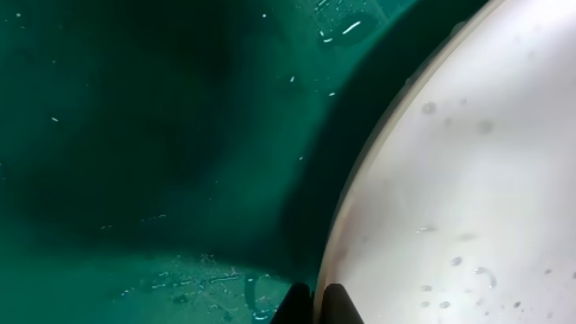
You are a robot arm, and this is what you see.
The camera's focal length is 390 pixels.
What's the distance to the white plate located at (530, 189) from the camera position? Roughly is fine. 10 cm.
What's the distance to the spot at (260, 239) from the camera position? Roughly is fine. 10 cm.
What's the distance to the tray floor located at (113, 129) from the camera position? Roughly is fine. 8 cm.
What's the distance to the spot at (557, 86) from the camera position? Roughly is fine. 9 cm.
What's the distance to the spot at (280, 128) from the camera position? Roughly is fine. 9 cm.
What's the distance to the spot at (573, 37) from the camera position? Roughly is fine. 9 cm.
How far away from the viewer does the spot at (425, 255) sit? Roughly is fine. 11 cm.
